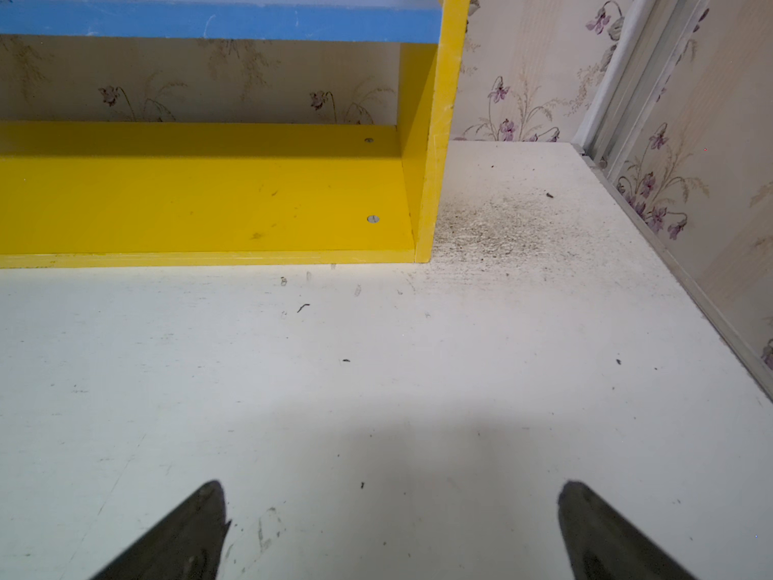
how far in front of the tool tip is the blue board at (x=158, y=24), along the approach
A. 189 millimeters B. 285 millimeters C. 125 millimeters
C
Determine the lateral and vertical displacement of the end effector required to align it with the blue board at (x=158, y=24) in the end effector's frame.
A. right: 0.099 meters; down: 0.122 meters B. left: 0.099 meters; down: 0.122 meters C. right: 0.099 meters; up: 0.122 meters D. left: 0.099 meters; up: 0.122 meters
D
